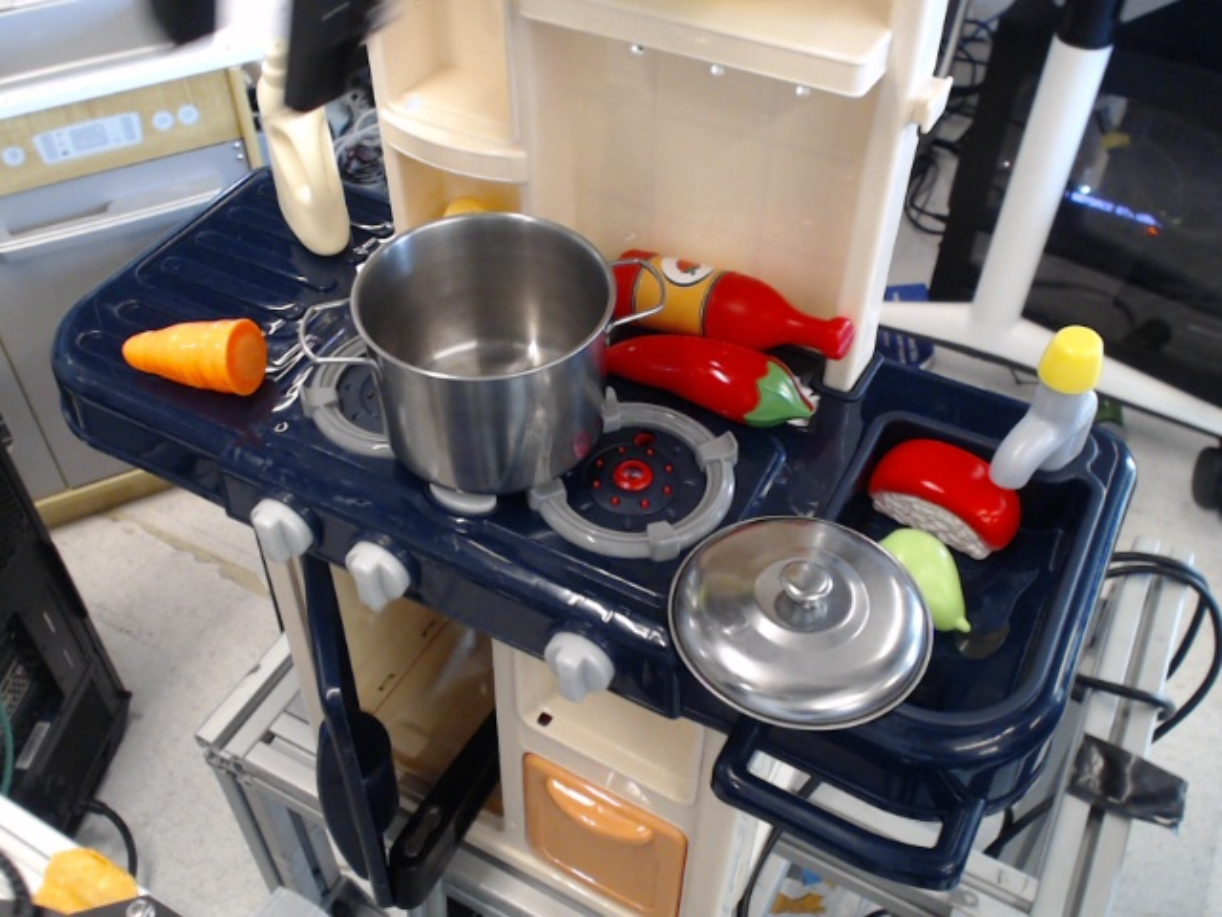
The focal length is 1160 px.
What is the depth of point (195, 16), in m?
0.39
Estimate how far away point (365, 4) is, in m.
0.35
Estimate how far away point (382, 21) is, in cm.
35.2
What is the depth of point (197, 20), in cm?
39.2
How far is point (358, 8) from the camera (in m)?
0.35
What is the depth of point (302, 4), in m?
0.35
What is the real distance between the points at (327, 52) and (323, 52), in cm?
0.1
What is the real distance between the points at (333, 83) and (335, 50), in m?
0.01
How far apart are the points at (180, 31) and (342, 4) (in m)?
0.07
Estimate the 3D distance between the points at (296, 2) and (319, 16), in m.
0.009
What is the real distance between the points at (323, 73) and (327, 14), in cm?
2.1
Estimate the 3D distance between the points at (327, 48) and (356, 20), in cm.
1.4
